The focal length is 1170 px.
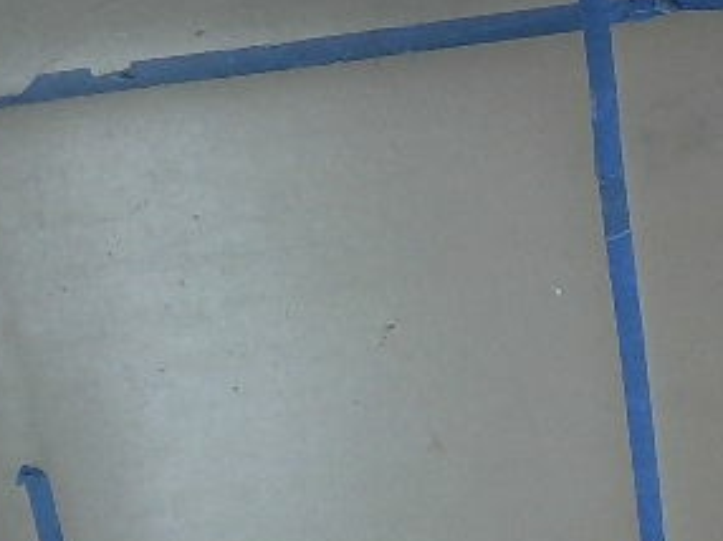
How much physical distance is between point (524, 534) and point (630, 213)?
141mm

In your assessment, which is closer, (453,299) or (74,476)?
(453,299)

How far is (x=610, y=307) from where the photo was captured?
0.451 m

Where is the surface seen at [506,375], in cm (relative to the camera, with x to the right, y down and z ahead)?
(5.8, 4.2, 46.5)

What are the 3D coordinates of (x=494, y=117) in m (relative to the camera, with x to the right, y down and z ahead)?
(0.050, -0.058, 0.441)

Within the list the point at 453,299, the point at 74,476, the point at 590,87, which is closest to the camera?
the point at 590,87

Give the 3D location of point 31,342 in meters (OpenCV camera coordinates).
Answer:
(-0.130, 0.029, 0.493)

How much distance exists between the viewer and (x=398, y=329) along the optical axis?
0.467 meters

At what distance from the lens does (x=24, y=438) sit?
0.503 m

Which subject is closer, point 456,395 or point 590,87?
point 590,87

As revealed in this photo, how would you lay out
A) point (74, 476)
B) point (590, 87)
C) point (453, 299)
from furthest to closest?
point (74, 476) → point (453, 299) → point (590, 87)

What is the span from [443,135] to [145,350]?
14.8 cm

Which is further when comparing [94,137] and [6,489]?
[6,489]

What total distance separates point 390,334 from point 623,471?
110mm

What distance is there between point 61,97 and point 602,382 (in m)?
0.236

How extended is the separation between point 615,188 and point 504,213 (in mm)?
44

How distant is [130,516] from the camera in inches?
19.88

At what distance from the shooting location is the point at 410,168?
45.1 cm

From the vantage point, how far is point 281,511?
49.4 centimetres

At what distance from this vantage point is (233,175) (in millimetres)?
463

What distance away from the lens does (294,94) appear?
0.451 meters

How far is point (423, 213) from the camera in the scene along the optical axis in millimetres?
454

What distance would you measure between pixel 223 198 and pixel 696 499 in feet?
0.736
